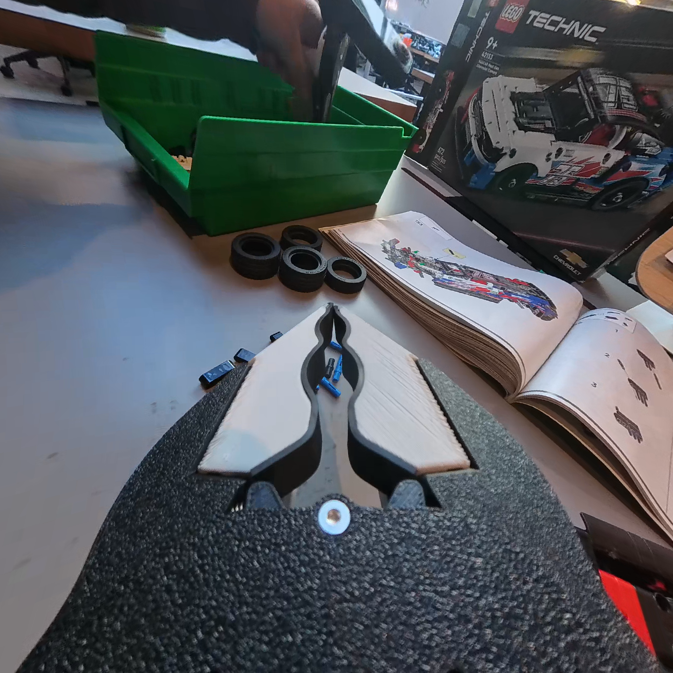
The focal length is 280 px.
The estimated depth of the spot at pixel <286, 373> from the camera is 9.1 centimetres.
The distance separating the spot at pixel <652, 549> and the spot at pixel <286, 373> is roughly 19.7 centimetres.
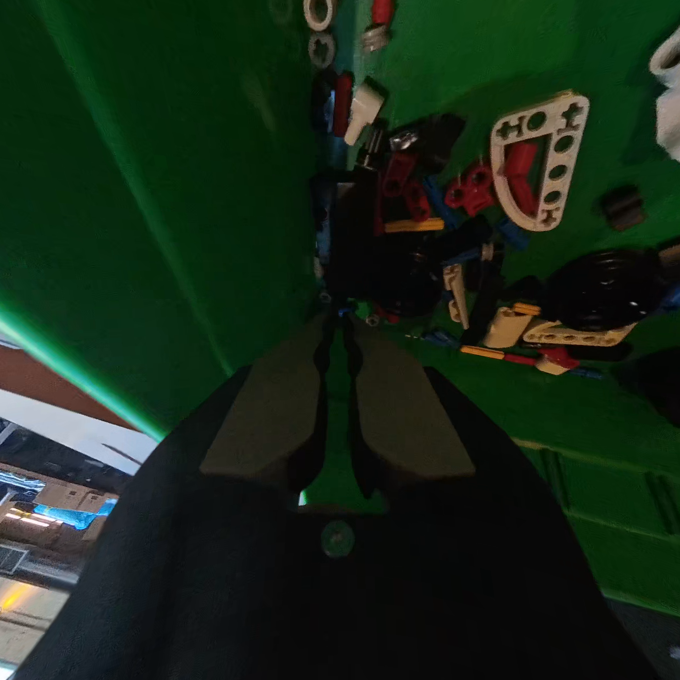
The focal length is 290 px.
The estimated depth of the spot at pixel <516, 456> from the camera is 6.8 centimetres.
The distance separating the spot at pixel <663, 425> and the spot at pixel <516, 456> is roughly 14.4 centimetres.
